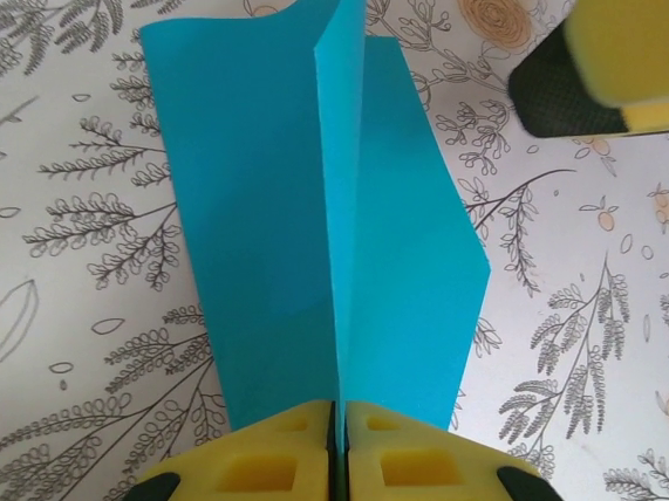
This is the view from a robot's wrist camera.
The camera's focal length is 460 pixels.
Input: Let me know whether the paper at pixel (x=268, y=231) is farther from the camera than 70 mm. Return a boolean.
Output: true
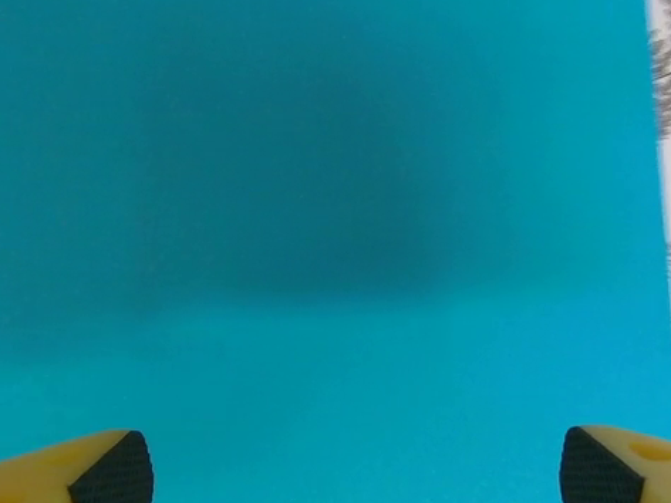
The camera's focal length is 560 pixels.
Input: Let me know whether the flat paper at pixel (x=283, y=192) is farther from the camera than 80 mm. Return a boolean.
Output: true
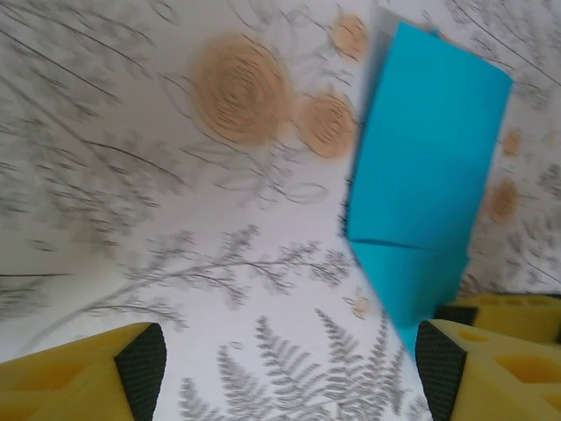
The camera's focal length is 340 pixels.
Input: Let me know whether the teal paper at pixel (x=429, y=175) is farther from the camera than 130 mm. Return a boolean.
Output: true
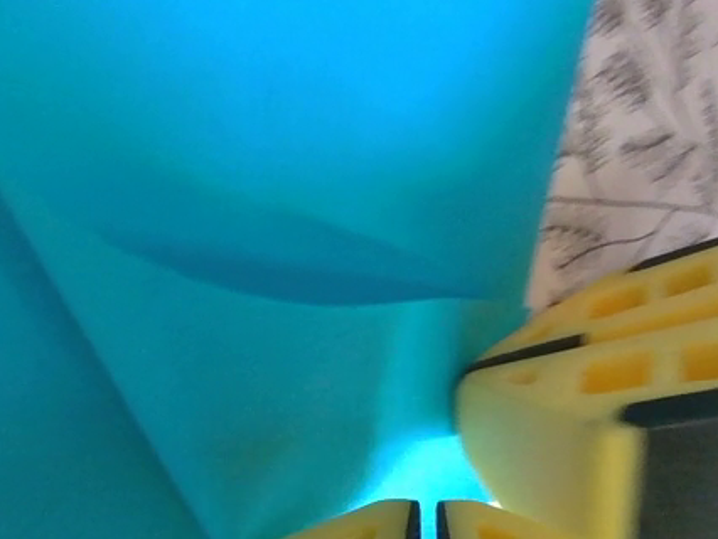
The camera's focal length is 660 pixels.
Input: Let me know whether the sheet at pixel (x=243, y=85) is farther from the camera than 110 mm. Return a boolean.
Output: false
